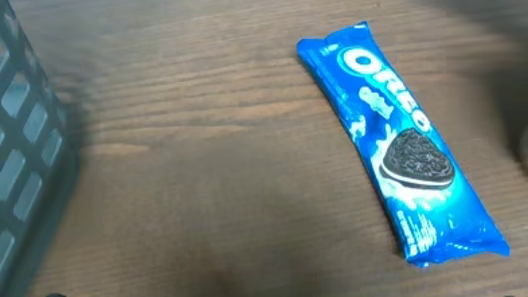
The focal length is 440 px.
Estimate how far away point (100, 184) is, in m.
0.303
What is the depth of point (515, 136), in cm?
30.0
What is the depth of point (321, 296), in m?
0.249
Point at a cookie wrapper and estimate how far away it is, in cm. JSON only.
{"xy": [445, 230], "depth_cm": 24.1}
